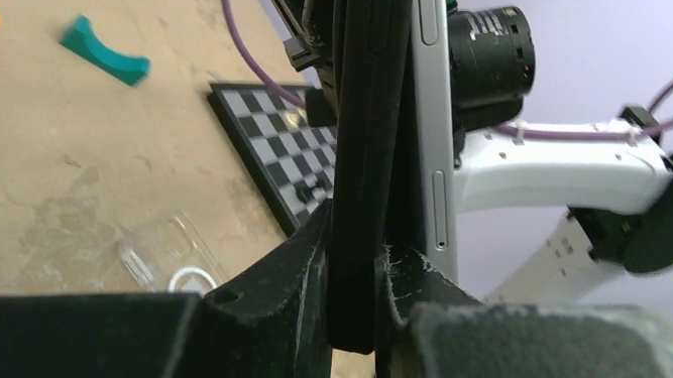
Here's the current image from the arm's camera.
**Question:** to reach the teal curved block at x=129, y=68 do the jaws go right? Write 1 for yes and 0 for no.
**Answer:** 0

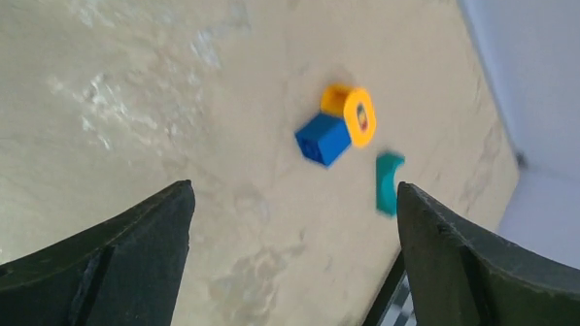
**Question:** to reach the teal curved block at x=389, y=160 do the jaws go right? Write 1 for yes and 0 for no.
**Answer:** 1

